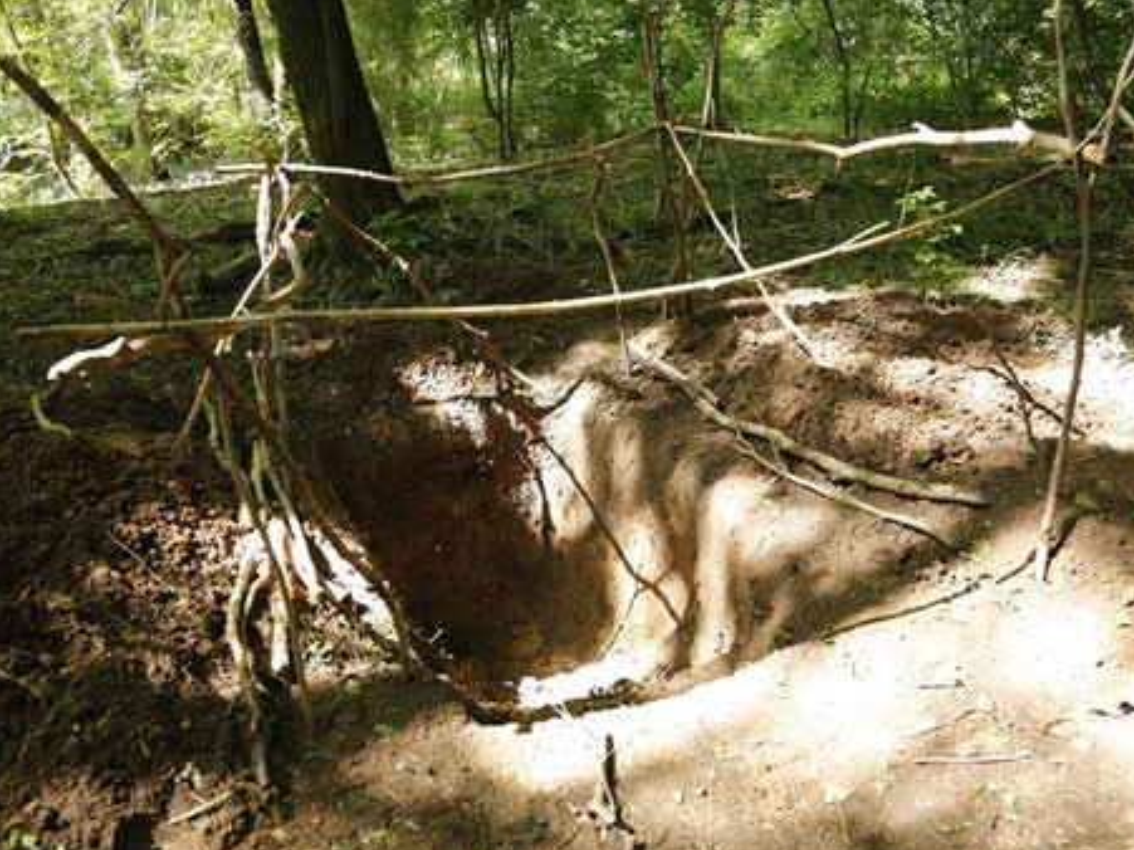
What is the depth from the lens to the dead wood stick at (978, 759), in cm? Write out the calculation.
Opposite edges: (913, 762), (1029, 757)
True span parallel to the image plane ~ 32.4 cm
Span in the image = sqrt((1029 - 913)**2 + (762 - 757)**2) = 116 px
Focal length ~ 760 px
Distance = focal length * true span / span in the image = 760 * 32.4 / 116 = 212.3 cm
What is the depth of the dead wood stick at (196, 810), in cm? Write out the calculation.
Opposite edges: (166, 825), (235, 792)
True span parallel to the image plane ~ 21.9 cm
Span in the image = sqrt((235 - 166)**2 + (825 - 792)**2) = 76 px
Distance = focal length * true span / span in the image = 760 * 21.9 / 76 = 219.0 cm
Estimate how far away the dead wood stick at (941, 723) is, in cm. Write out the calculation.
Opposite edges: (911, 738), (979, 709)
True span parallel to the image plane ~ 21.7 cm
Span in the image = sqrt((979 - 911)**2 + (738 - 709)**2) = 74 px
Distance = focal length * true span / span in the image = 760 * 21.7 / 74 = 222.9 cm
